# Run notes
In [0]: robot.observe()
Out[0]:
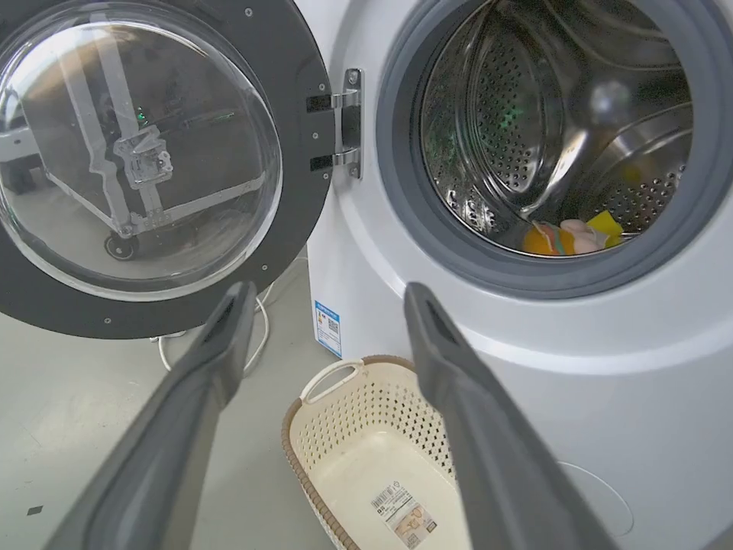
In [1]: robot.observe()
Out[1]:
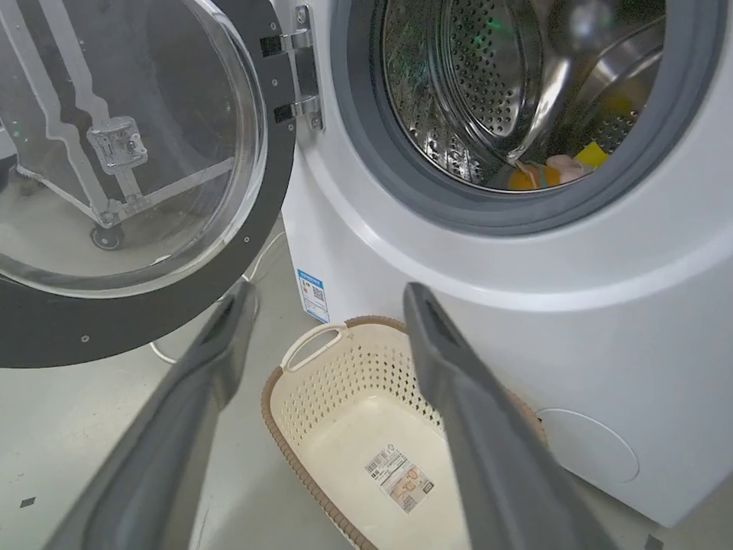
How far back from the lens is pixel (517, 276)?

42 cm

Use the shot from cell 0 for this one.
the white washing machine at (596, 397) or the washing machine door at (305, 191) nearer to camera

the white washing machine

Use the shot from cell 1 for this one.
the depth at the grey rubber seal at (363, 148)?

47 cm

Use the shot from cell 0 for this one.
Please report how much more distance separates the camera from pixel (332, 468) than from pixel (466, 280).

9 cm

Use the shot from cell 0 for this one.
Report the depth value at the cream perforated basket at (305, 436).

54 cm

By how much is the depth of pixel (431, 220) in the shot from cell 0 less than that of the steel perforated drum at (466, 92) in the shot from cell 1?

22 cm

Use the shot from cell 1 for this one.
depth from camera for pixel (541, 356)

44 cm

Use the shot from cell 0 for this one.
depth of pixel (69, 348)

79 cm

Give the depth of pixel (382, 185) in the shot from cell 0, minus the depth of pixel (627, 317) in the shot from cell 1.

17 cm

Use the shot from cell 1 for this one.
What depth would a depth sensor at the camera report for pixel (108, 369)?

71 cm

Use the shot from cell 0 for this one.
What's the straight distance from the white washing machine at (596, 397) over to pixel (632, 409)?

3 cm

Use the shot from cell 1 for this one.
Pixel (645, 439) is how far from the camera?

40 cm

